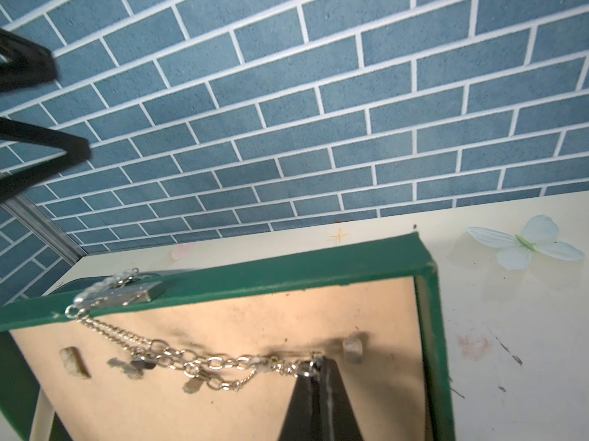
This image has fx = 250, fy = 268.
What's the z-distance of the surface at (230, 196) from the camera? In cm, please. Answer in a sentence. In this image, the depth of the surface at (230, 196) is roughly 49.5cm.
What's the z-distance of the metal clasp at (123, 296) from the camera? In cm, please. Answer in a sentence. In this image, the depth of the metal clasp at (123, 296) is roughly 11.9cm.
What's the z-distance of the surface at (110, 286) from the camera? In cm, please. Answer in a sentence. In this image, the depth of the surface at (110, 286) is roughly 13.2cm.
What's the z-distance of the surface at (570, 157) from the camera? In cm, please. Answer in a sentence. In this image, the depth of the surface at (570, 157) is roughly 32.0cm.
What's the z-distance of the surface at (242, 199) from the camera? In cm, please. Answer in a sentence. In this image, the depth of the surface at (242, 199) is roughly 49.1cm.
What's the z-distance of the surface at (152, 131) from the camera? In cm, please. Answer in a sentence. In this image, the depth of the surface at (152, 131) is roughly 44.0cm.
